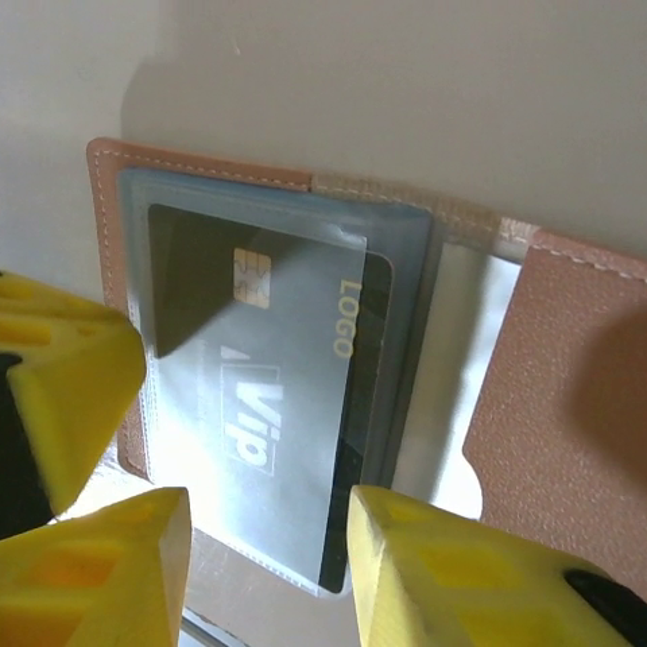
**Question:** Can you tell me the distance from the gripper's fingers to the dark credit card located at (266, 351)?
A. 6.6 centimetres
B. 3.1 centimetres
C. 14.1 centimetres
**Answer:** B.

